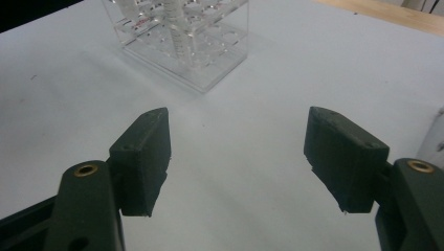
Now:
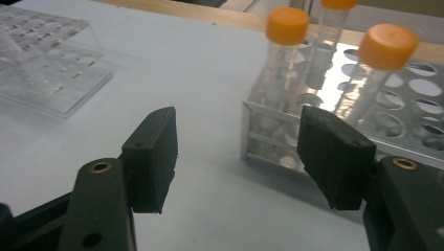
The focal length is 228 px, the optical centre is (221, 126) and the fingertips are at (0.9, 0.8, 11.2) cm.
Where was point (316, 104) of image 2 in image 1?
out of view
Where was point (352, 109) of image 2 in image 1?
out of view
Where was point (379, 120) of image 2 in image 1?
out of view
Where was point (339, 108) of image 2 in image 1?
out of view
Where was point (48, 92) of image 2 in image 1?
[192, 65]
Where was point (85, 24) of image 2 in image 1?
[245, 0]
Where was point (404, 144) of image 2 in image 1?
out of view
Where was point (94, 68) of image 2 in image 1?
[235, 47]
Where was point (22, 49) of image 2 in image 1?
[187, 20]
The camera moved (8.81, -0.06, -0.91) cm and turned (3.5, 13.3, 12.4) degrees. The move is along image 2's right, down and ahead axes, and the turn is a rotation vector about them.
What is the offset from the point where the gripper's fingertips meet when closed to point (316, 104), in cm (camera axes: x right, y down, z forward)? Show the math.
Match in image 1: out of view, so can't triangulate
Depth: about 14.9 cm
Right of the camera = (x - centre x) * depth / focal length = (316 - 221) * 14.9 / 228 = 6.2 cm
Down from the camera = (y - centre y) * depth / focal length = (104 - 126) * 14.9 / 228 = -1.4 cm
From the fingertips = (right, down, depth) - fingertips = (6.2, -1.4, 14.9) - (0.9, 0.8, 11.2) = (5.3, -2.2, 3.7) cm
Is that point where the fingertips would close? no
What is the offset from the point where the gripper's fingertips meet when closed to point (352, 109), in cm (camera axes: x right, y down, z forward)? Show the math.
Match in image 1: out of view, so can't triangulate
Depth: about 12.9 cm
Right of the camera = (x - centre x) * depth / focal length = (352 - 221) * 12.9 / 228 = 7.4 cm
Down from the camera = (y - centre y) * depth / focal length = (109 - 126) * 12.9 / 228 = -1.0 cm
From the fingertips = (right, down, depth) - fingertips = (7.4, -1.0, 12.9) - (0.9, 0.8, 11.2) = (6.5, -1.8, 1.7) cm
Is that point where the fingertips would close? no
